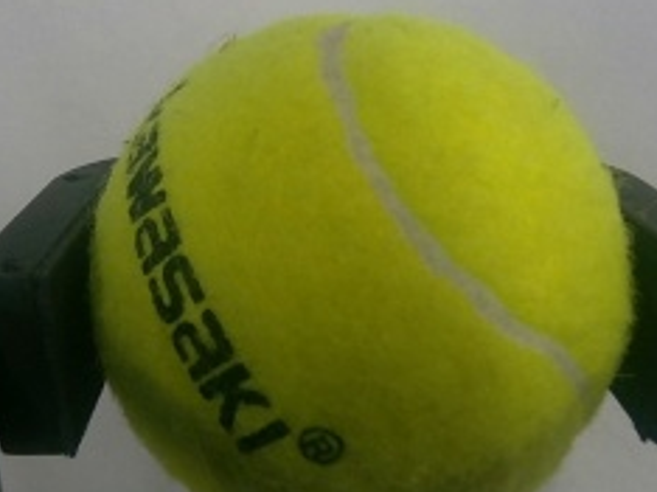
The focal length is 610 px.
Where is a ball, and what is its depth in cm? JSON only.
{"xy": [363, 246], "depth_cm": 6.2}
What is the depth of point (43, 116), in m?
0.157
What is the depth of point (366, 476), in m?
0.063
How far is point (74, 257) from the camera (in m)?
0.080
